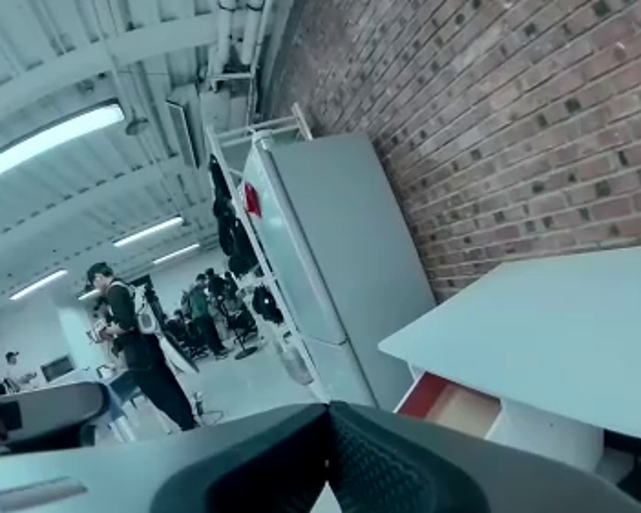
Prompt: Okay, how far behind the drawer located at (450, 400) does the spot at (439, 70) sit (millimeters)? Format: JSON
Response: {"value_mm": 168}

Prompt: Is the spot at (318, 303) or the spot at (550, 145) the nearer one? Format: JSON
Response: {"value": "spot at (550, 145)"}

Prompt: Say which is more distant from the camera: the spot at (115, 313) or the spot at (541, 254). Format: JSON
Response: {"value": "spot at (115, 313)"}

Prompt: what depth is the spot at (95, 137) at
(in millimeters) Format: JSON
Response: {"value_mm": 2133}

